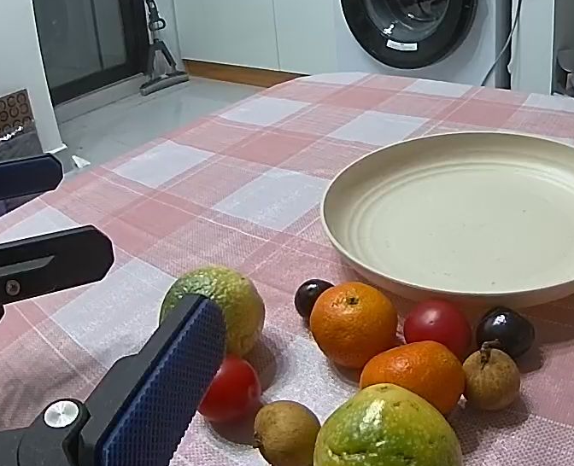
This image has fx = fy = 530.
1. In terms of distance from the camera, does the surface at column 103, row 75 exceed the surface at column 414, row 225? Write 1 for yes and 0 for no.
1
2. Under 90 inches from the camera, the surface at column 16, row 97? Write 1 for yes and 0 for no.
1
3. How far is the surface at column 77, row 320 from me, looking through this camera? Reply in plain English.
The z-distance from the camera to the surface at column 77, row 320 is 11.8 inches.
4. Need the camera-distance difference: the surface at column 512, row 224 minus the surface at column 261, row 311. Reply in plain English.
The offset in depth of the surface at column 512, row 224 relative to the surface at column 261, row 311 is 2.1 inches.
5. What's the depth of the surface at column 241, row 26 in this frame? Reply in plain English.
The estimated depth of the surface at column 241, row 26 from the camera is 94.1 inches.
6. What is the distance between the surface at column 103, row 75 and the surface at column 512, row 224, measured point to point? Reply in plain English.
The straight-line distance between the surface at column 103, row 75 and the surface at column 512, row 224 is 107.2 inches.
7. how far is the surface at column 241, row 26 from the surface at column 414, row 225 in real life
Reply in plain English.
Straight-line distance, the surface at column 414, row 225 to the surface at column 241, row 26: 90.7 inches.
